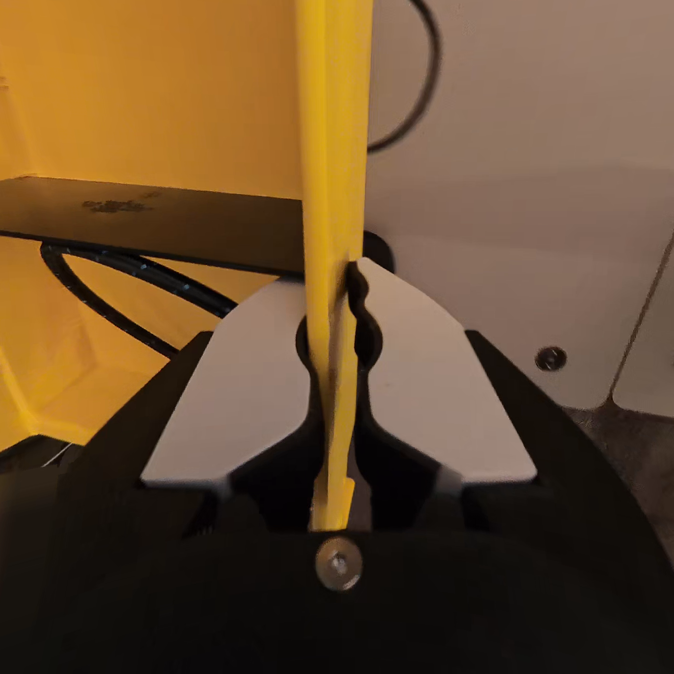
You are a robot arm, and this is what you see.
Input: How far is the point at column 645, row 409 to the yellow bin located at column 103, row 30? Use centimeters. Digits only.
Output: 65.9
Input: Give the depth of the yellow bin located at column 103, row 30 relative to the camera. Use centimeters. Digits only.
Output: 15.4
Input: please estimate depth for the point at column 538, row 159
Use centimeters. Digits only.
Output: 38.1
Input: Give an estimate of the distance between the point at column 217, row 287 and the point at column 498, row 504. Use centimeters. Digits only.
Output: 16.6
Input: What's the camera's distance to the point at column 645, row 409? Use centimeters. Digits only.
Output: 52.2
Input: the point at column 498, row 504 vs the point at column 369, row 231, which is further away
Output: point at column 369, row 231
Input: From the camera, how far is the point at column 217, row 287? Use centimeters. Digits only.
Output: 19.7
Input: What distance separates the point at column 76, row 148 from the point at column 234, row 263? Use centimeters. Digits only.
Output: 14.2
